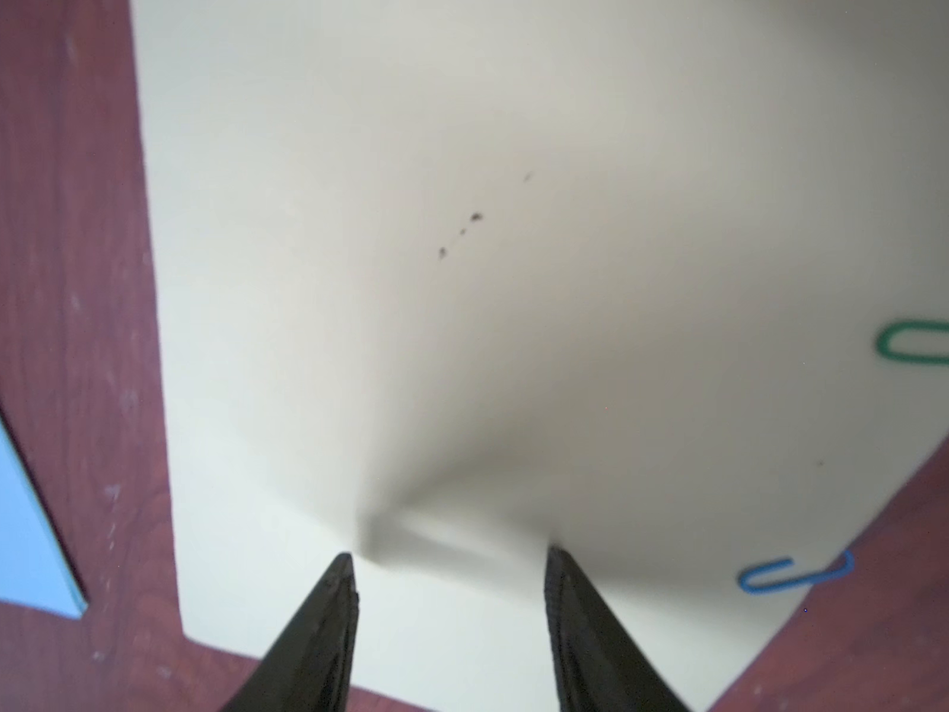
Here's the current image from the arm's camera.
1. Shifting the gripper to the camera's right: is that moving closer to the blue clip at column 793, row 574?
Yes
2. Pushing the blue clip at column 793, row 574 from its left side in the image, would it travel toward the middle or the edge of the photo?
The edge
